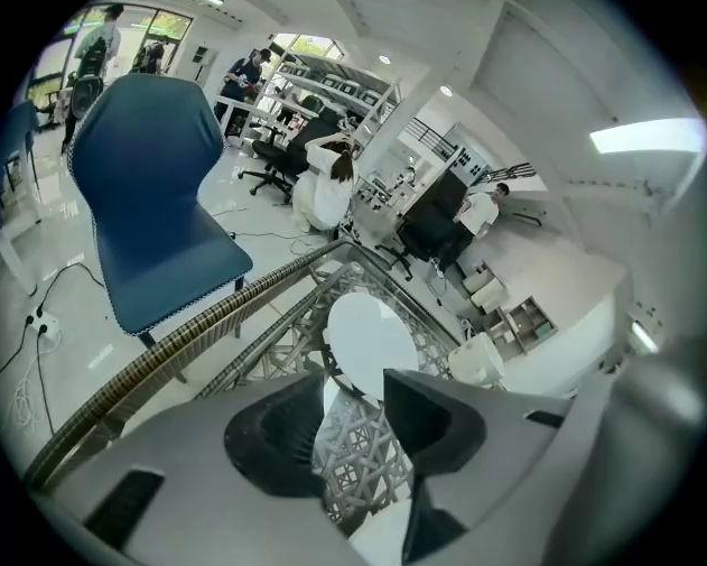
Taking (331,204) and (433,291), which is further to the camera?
(433,291)

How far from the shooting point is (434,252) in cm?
218.1

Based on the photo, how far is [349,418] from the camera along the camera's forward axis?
15.0 cm

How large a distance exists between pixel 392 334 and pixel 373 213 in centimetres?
276.3

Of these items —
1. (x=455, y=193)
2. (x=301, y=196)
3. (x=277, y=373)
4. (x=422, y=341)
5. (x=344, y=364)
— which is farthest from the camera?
(x=455, y=193)

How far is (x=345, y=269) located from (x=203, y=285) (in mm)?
356

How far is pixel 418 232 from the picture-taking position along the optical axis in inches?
88.75

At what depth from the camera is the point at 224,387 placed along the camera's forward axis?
107 mm

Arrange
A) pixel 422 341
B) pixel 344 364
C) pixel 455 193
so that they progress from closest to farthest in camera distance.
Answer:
pixel 344 364 < pixel 422 341 < pixel 455 193

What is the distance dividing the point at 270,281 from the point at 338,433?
182 mm

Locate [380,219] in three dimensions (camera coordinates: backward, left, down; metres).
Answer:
(-2.714, -0.449, -1.070)

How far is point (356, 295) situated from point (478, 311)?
380.1 cm

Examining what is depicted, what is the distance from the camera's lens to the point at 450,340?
0.38 meters

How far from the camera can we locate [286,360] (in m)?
0.15

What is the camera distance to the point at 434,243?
7.351ft

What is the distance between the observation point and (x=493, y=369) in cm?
22.6

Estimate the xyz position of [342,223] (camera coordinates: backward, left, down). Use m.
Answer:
(-1.556, 0.106, -0.566)

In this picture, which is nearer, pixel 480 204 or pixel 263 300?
pixel 263 300

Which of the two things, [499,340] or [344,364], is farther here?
[499,340]

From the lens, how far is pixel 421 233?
2248 millimetres

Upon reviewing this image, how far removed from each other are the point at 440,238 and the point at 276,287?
2492 mm

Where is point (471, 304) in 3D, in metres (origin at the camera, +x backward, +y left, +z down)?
(-2.898, -2.290, 0.406)

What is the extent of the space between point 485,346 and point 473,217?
272.1cm
